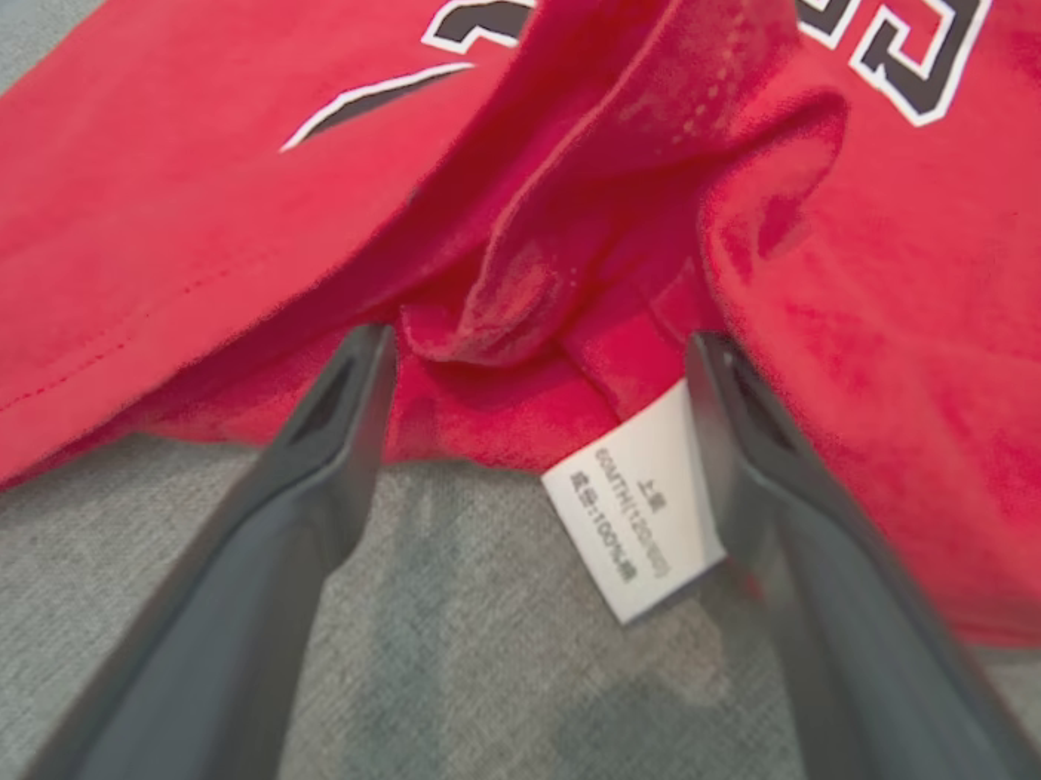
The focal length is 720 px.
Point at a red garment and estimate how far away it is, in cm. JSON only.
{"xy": [1015, 221], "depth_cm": 13.0}
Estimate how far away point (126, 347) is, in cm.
11.7
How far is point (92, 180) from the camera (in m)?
0.17
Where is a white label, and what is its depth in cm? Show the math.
Pixel: (625, 484)
Endpoints: (609, 433), (698, 575)
Size in the image = sqrt((698 - 609)**2 + (575 - 433)**2) = 168 px
Physical size ~ 2.3 cm
Distance from the camera = focal length * physical size / size in the image = 720 * 2.3 / 168 = 9.9 cm
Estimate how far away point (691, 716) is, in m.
0.10
